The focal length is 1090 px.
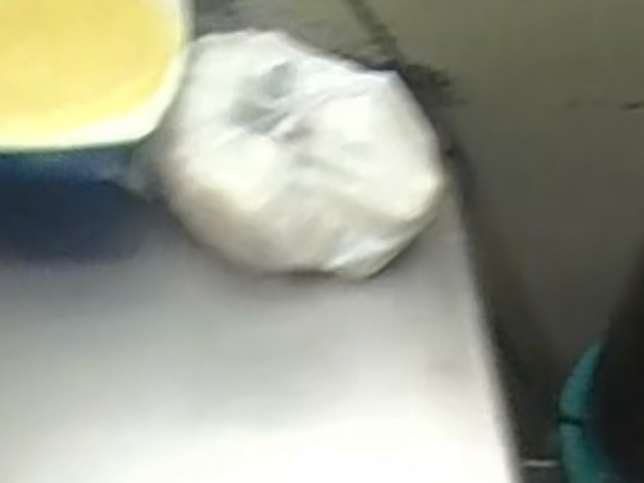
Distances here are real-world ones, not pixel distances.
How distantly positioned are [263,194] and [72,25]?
21.0cm

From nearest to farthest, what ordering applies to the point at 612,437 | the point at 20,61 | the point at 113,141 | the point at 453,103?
1. the point at 113,141
2. the point at 20,61
3. the point at 612,437
4. the point at 453,103

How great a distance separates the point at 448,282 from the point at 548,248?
14.60 inches

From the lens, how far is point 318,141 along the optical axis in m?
0.753

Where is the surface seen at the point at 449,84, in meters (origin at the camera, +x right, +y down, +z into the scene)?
(0.116, -0.143, 0.989)

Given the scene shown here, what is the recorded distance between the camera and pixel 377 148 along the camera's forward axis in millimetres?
762

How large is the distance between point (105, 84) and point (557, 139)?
1.532 ft

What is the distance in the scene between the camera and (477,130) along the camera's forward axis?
1.035 meters

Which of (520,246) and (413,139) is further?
(520,246)

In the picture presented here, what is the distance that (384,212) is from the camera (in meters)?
0.739

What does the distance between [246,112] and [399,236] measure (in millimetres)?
135

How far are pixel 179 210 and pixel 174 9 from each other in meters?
0.196

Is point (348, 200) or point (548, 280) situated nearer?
point (348, 200)

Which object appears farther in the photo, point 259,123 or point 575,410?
point 575,410

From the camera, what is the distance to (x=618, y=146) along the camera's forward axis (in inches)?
42.15

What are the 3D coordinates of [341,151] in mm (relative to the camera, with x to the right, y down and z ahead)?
(14, -63, 756)

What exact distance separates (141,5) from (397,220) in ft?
0.922

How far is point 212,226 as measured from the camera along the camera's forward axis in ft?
2.455

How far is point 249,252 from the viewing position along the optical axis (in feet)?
2.462

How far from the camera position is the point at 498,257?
1073 mm

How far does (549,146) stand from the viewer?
1064 mm

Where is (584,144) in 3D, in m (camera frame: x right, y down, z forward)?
(0.254, -0.094, 1.062)

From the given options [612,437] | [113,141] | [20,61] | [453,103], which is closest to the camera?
[113,141]
